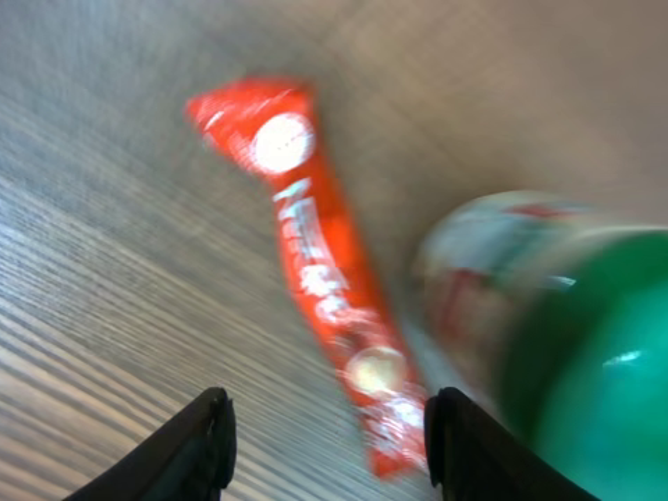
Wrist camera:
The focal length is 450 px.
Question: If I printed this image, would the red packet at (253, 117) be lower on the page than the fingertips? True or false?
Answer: false

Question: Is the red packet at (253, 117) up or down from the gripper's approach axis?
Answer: up

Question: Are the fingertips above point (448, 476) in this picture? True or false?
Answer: true

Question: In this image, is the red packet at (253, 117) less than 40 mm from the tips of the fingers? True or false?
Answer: false

